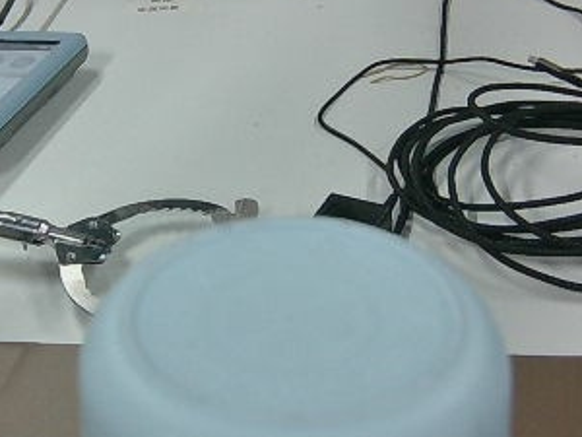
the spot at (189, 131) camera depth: 748 millimeters
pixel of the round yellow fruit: not found
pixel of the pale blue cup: (293, 426)
